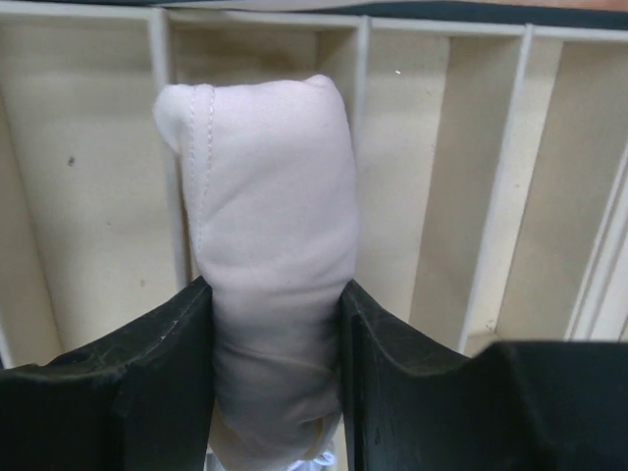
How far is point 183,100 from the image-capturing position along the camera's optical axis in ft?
0.328

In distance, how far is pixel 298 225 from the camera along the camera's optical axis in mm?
111

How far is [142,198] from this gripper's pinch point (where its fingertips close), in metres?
0.067

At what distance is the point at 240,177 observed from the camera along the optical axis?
106mm

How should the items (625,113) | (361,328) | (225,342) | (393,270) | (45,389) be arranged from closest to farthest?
(45,389) → (361,328) → (225,342) → (625,113) → (393,270)

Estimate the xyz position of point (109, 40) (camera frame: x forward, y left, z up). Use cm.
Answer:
(14.3, 7.2, 6.8)

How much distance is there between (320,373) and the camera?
0.124 metres

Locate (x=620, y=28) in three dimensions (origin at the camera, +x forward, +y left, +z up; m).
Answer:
(0.149, -0.106, 0.072)

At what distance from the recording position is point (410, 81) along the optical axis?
0.180 meters

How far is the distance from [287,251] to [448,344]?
119 millimetres

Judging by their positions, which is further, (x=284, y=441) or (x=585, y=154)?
(x=585, y=154)

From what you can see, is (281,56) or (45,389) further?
(281,56)

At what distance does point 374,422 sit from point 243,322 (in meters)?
0.049

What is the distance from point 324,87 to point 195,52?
0.068 metres

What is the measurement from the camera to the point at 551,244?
210 millimetres

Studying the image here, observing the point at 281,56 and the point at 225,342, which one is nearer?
the point at 225,342

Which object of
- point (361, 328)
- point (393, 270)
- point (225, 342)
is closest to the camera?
point (361, 328)

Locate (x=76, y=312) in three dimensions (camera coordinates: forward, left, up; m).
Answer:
(0.177, 0.103, -0.033)

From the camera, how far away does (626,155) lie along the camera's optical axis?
0.567 ft

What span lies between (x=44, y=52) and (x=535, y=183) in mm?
221

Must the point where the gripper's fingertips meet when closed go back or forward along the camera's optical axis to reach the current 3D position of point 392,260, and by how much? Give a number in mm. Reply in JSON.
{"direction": "forward", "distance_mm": 65}

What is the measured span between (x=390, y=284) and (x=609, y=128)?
0.116 metres

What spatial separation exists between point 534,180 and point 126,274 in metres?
0.201

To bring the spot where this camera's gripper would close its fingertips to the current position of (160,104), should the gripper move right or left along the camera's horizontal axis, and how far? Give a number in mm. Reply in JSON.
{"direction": "left", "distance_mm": 25}

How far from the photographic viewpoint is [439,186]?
0.196 meters

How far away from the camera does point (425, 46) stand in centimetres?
17.6

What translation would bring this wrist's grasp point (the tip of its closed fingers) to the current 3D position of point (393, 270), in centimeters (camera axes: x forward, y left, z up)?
(6.7, -5.3, -0.1)
